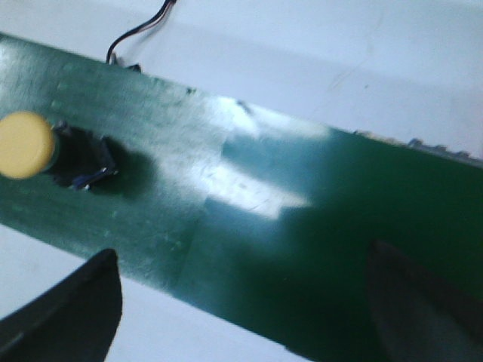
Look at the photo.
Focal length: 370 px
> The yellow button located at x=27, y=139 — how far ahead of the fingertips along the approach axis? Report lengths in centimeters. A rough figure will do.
9 centimeters
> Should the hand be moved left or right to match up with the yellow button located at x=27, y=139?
left
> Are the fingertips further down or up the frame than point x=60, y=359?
up
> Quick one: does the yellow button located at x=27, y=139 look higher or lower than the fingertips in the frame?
higher
